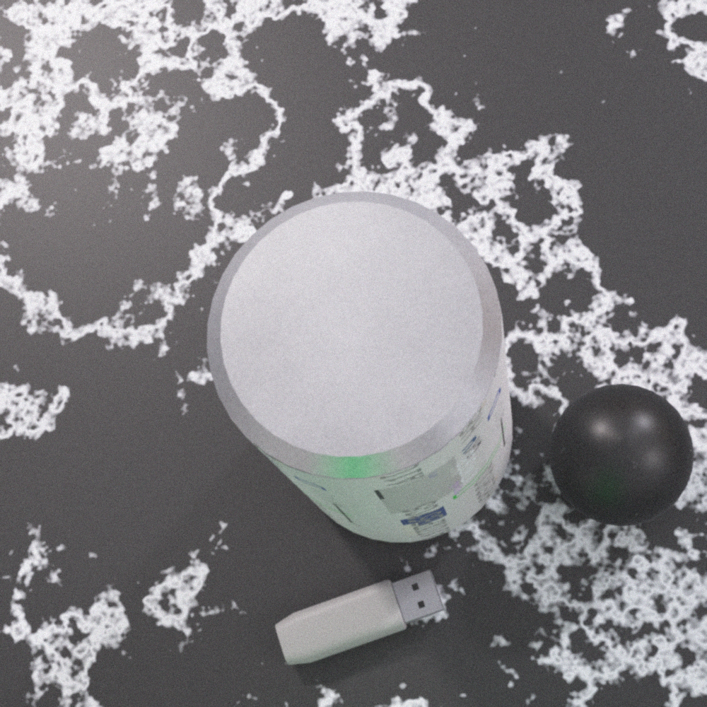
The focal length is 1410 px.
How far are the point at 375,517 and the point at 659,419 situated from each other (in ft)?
0.273

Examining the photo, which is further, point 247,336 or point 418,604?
point 418,604

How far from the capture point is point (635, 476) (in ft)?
1.238

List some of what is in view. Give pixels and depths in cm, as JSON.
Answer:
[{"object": "USB stick", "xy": [357, 618], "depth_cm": 40.5}, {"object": "ball", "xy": [621, 454], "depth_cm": 37.7}]

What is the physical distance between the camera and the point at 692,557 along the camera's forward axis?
40.7cm

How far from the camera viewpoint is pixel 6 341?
451 mm

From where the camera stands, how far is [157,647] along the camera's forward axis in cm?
42.0

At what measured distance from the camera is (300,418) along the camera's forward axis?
0.306 meters

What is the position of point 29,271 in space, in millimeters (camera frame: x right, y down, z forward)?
(-104, -26, 456)

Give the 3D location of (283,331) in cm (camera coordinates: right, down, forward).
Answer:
(-1.5, -0.5, 31.1)

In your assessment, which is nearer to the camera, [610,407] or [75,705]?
[610,407]

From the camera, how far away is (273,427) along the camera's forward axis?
0.306 metres

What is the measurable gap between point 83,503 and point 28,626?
0.131 ft

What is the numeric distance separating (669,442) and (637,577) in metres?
0.049

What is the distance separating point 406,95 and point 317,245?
0.153 meters

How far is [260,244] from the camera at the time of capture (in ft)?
1.040

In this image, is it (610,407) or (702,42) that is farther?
(702,42)

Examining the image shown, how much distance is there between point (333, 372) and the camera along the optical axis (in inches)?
12.10
